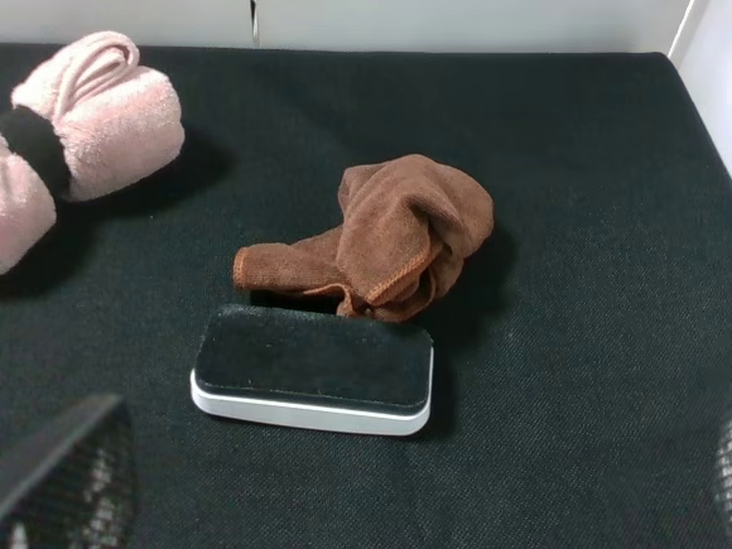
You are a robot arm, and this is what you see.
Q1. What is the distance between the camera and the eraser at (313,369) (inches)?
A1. 16.1 in

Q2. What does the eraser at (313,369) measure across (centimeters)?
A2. 6.3 cm

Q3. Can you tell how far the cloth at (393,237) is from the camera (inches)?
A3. 16.3 in

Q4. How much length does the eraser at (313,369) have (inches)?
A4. 4.9 in

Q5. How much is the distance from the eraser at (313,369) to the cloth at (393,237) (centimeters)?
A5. 8.2 cm

